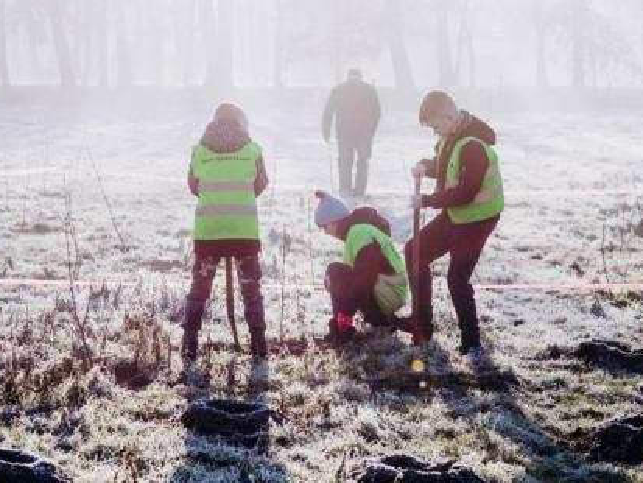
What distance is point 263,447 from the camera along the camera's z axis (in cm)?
570

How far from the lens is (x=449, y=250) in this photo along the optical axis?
26.5ft

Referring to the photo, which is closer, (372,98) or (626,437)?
(626,437)

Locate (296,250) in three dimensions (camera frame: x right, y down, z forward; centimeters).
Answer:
(-30, 11, 1263)

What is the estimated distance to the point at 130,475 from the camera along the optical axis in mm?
5106

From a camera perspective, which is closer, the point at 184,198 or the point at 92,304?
the point at 92,304

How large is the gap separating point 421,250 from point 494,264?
3780mm

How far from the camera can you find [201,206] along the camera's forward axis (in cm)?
771

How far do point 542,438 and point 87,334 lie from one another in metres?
3.82

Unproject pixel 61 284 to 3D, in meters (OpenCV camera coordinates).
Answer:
(-2.47, 0.41, 10.03)

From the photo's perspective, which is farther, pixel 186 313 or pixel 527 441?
pixel 186 313

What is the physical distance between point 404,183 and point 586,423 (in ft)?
45.0

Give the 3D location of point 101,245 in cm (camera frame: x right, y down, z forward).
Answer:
(-264, 5, 1270)

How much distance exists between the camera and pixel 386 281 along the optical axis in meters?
8.31

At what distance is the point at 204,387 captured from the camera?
694cm

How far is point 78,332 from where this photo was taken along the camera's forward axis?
7872 millimetres

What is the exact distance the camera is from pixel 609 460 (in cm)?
546

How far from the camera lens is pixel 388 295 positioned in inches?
327

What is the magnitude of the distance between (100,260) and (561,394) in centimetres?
654

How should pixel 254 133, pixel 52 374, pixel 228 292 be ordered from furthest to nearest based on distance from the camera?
pixel 254 133 → pixel 228 292 → pixel 52 374

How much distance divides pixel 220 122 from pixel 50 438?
9.33 ft

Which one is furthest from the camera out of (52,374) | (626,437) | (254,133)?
(254,133)

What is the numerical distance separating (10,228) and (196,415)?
326 inches
